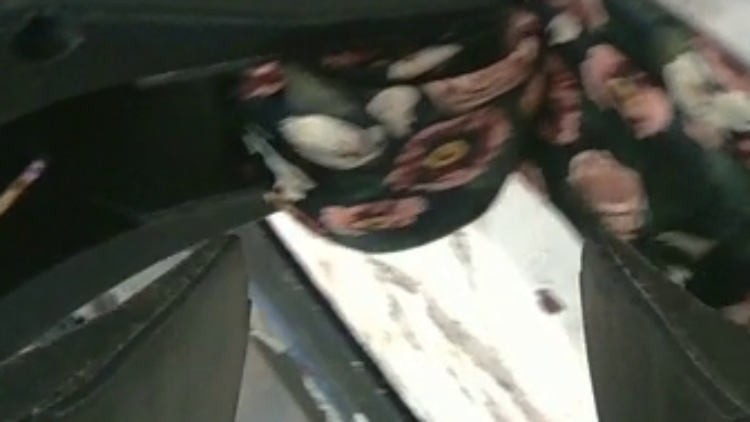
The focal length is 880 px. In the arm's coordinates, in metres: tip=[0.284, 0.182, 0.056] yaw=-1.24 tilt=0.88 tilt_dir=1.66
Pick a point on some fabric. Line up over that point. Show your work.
Fabric: at (590, 97)
Where the gripper would land: (577, 150)
Gap right in the image ≈ 0.001 m
Gap up in the image ≈ 0.012 m
Image right, in the arm's axes = (cos(yaw), sin(yaw)) = (cos(-1.24), sin(-1.24)) = (0.325, -0.946)
Image up, in the arm's axes = (-sin(yaw), cos(yaw)) = (0.946, 0.325)
Move = gap right × image right + gap up × image up = 0.001 × (0.325, -0.946) + 0.012 × (0.946, 0.325) = (0.012, 0.003) m
Target = tip + move = (0.284, 0.182) + (0.012, 0.003) = (0.296, 0.185) m
Distance to move = √(0.012² + 0.003²) = 0.012 m
Lined up before the move (within 0.02 m)? 0.012 < 0.02, so yes
